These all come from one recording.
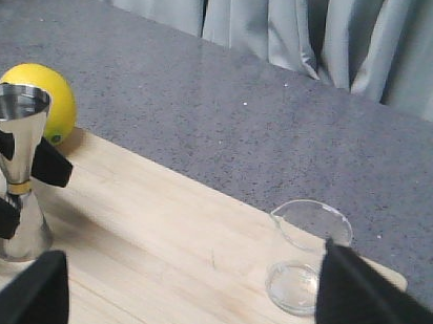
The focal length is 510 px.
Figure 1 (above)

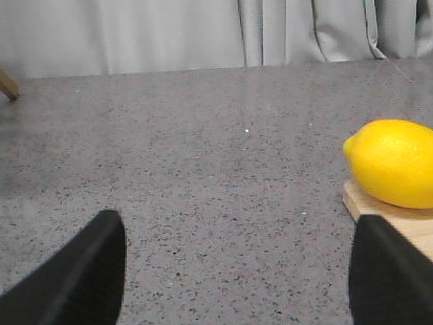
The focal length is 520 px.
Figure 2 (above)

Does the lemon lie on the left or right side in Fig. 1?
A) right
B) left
B)
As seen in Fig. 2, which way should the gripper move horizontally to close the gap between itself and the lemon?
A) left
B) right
B)
